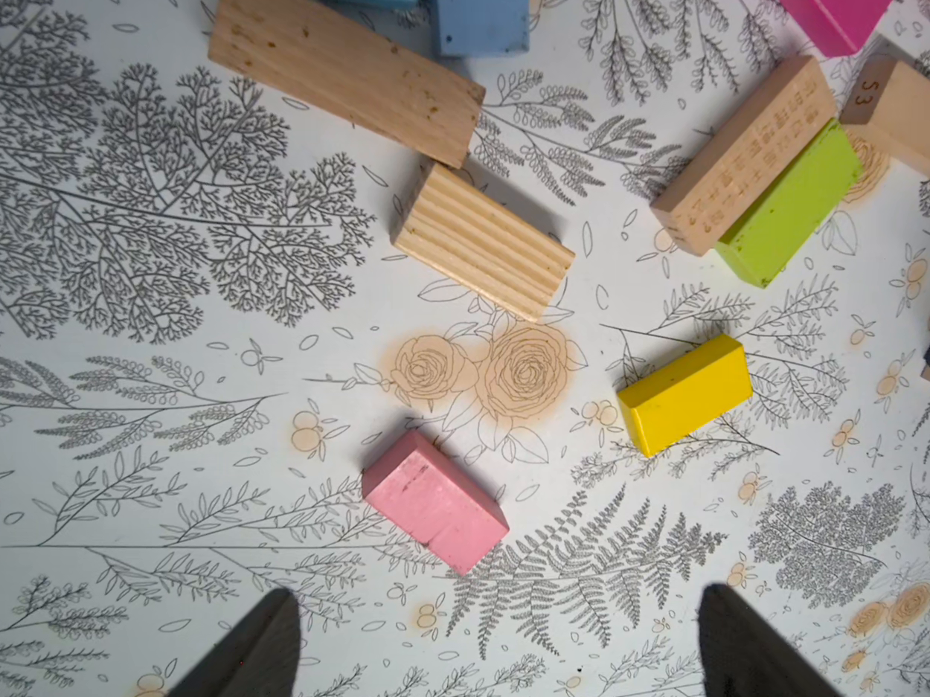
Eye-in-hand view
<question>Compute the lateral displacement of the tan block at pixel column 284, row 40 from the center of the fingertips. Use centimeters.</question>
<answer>left by 5.7cm</answer>
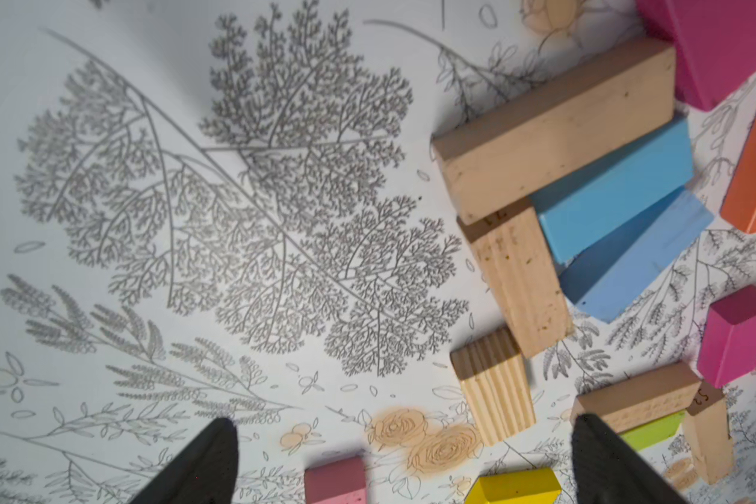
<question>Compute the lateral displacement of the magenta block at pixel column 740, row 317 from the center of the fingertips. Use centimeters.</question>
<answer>right by 18.1cm</answer>
